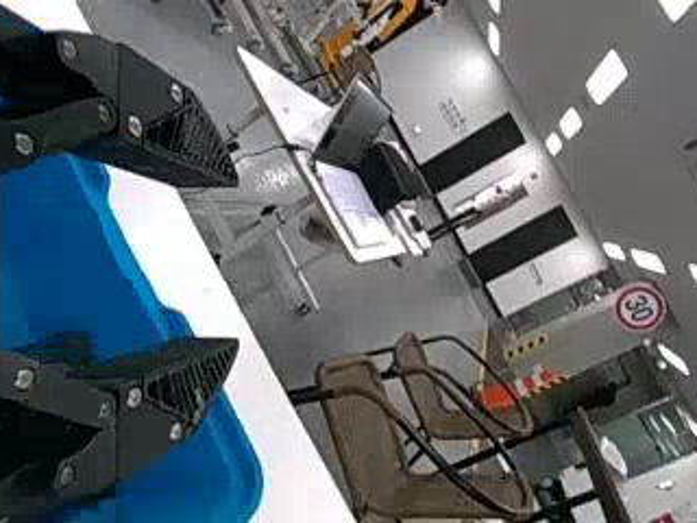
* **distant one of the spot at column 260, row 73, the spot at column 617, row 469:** The spot at column 617, row 469
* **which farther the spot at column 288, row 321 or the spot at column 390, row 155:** The spot at column 288, row 321
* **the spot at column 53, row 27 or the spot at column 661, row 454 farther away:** The spot at column 661, row 454
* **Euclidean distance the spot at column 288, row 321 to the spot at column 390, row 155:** 106 centimetres
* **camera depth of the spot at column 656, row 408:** 910 centimetres
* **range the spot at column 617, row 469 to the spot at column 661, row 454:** 1003 centimetres
